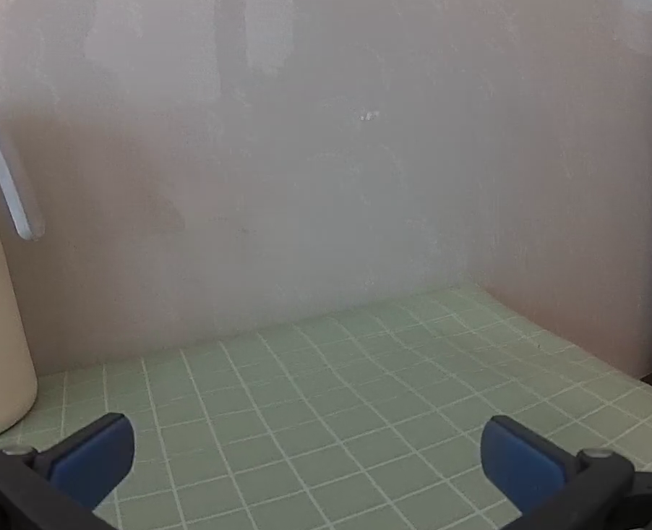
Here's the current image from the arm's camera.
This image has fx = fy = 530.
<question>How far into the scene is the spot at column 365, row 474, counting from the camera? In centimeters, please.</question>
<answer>Its depth is about 30.6 centimeters.</answer>
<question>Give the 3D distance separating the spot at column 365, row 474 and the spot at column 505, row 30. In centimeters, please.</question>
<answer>Straight line: 52.8 centimeters.</answer>
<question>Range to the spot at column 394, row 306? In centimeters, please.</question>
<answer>Depth: 55.8 centimeters.</answer>
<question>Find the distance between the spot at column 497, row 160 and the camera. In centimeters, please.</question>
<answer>Somewhere near 61.1 centimeters.</answer>
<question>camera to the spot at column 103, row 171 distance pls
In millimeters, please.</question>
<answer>Somewhere near 453 millimeters.</answer>
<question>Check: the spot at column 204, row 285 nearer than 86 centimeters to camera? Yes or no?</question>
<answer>yes</answer>
